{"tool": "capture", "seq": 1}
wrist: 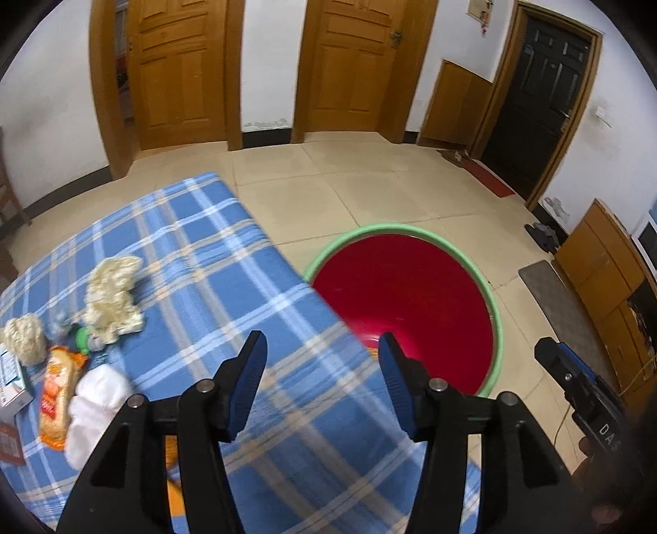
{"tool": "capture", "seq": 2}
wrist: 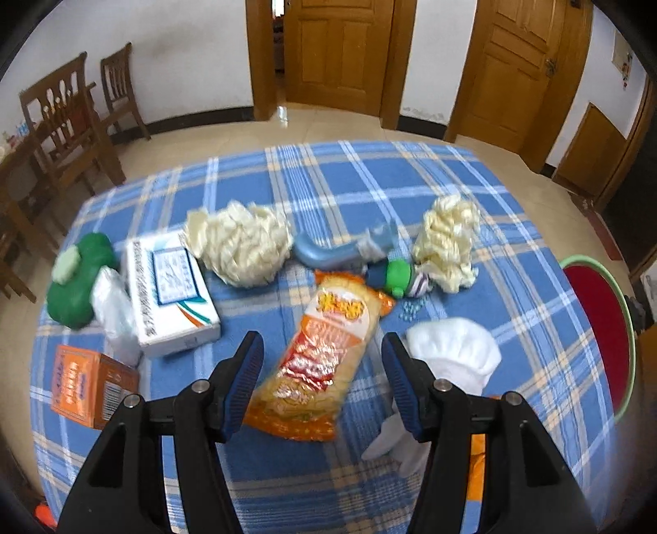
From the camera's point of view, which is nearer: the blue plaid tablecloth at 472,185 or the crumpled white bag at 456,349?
crumpled white bag

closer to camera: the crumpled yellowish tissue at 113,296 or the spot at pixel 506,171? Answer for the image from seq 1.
crumpled yellowish tissue at 113,296

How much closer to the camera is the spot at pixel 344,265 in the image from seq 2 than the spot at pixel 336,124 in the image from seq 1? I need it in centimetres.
168.5

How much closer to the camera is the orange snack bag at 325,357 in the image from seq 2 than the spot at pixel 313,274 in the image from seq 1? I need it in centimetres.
15.7

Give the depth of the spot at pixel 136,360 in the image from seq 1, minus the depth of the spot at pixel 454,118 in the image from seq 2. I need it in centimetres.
-116.2

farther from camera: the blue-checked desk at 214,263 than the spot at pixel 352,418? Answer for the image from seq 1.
Yes.

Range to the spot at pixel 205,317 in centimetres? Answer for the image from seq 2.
12.7

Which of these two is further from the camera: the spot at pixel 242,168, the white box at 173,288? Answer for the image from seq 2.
spot at pixel 242,168

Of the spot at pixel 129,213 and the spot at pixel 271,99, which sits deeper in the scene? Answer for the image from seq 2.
spot at pixel 271,99

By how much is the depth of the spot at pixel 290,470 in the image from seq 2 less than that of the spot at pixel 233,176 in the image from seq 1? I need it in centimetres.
118.7

